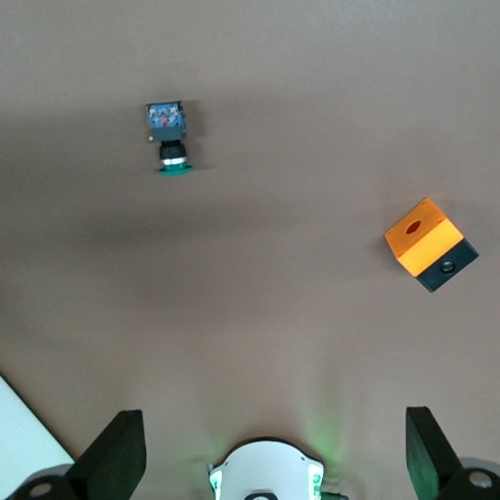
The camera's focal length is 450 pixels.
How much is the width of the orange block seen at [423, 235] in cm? 7.2 centimeters
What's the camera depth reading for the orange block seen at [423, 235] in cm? 50.0 centimeters
